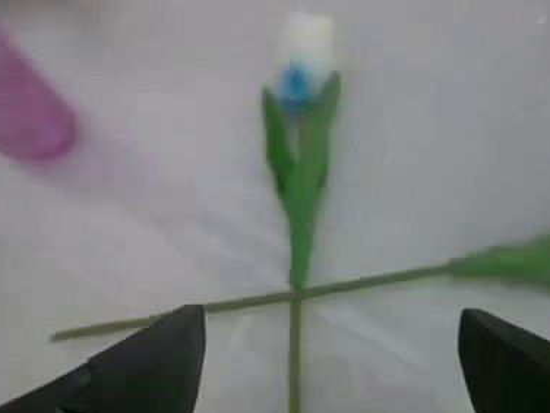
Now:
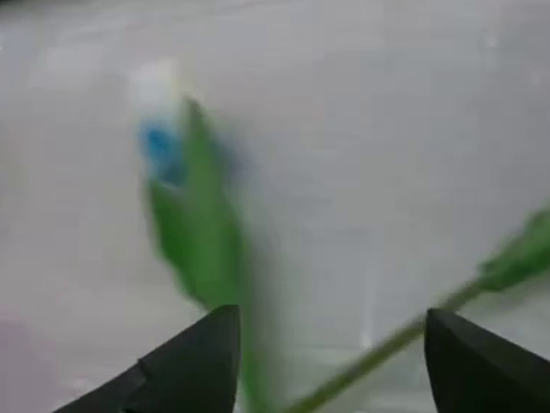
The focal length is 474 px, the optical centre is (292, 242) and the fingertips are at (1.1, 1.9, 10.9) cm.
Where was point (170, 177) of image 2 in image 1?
[290, 104]
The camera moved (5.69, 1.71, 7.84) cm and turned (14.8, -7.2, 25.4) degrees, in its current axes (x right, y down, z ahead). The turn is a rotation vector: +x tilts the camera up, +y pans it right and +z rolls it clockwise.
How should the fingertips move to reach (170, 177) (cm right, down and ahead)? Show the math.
Match in image 1: (290, 104)
Lens distortion: small
Corrected for the turn = (290, 104) rotated by (-14.8, 7.2, -25.4) degrees = (316, 227)
Shift in x = 316 − 170 = 146 px
Pixels from centre = 316 − 292 = 24 px
Depth = (focal length × move right − pixels from centre × move ahead) / shift = (474 × 5.69 − 24 × 7.84) / 146 = (2697.06 − 188.16) / 146 = 2508.9 / 146 = 17.2 cm
Right of the camera = (x − centre x) × depth / focal length = (170 − 292) × 17.2 / 474 = -4.4 cm
Down from the camera = (y − centre y) × depth / focal length = (177 − 242) × 17.2 / 474 = -2.4 cm
Offset = (right, down, depth) − fingertips = (-4.4, -2.4, 17.2) − (1.1, 1.9, 10.9) = (-5.5, -4.3, 6.3) cm
Between the fingers? no
